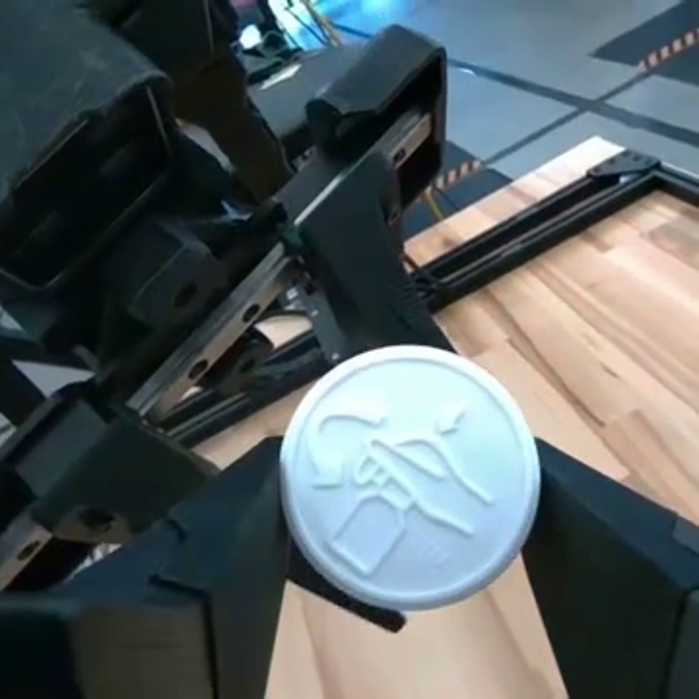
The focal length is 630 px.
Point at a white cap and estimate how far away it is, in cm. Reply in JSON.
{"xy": [406, 453], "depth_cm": 9.0}
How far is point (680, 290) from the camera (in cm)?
59.0
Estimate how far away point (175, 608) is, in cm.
5.3
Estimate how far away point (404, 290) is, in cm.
15.1
